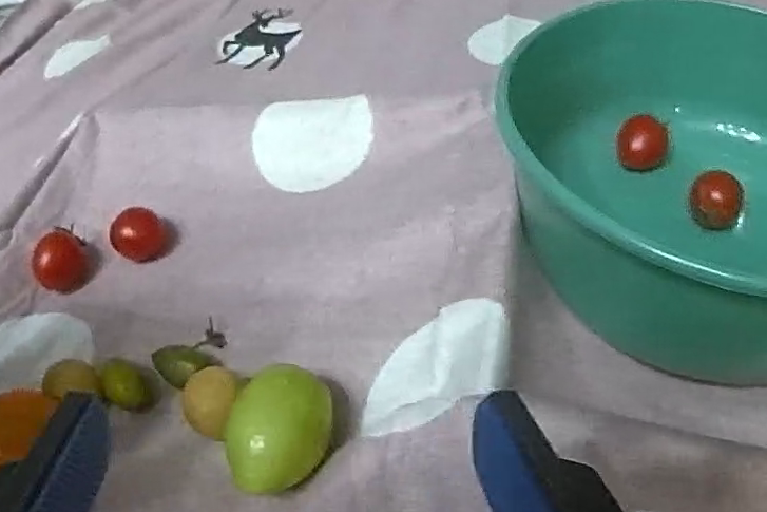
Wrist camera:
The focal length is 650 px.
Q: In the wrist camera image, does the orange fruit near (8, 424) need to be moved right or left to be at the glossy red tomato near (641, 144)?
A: right
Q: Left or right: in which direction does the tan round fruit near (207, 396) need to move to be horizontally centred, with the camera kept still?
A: right
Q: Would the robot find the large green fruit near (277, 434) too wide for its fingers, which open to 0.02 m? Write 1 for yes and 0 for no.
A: 1
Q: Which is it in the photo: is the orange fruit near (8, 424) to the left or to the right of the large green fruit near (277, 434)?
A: left
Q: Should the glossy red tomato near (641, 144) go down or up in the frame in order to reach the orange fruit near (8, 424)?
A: down
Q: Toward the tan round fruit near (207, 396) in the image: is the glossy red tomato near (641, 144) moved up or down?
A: down
